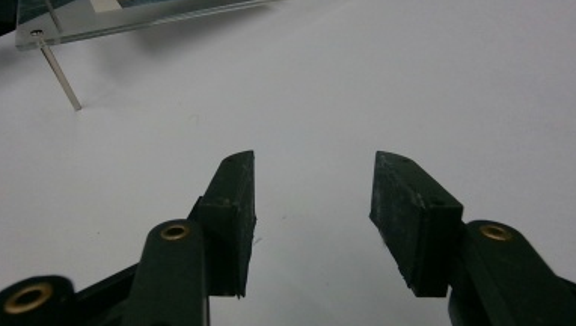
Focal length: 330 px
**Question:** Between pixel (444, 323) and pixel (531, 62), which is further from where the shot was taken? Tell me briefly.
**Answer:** Of pixel (531, 62) and pixel (444, 323), the more distant from the viewpoint is pixel (531, 62).

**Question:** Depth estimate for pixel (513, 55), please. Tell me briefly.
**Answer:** Pixel (513, 55) appears at a camera distance of 238 millimeters.

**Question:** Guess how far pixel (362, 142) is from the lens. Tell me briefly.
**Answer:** Relative to the camera, pixel (362, 142) sits at a depth of 205 millimeters.

